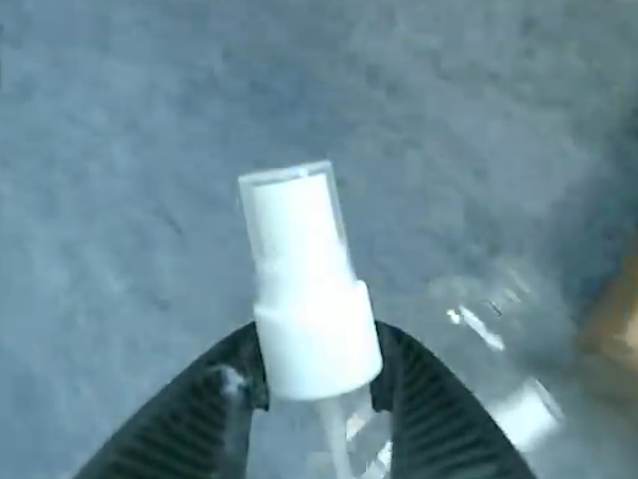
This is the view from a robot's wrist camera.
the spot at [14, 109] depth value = 249 mm
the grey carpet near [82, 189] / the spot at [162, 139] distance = 41 mm
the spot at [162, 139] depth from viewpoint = 237 mm
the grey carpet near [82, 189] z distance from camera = 241 mm
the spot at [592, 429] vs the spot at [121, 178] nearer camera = the spot at [592, 429]
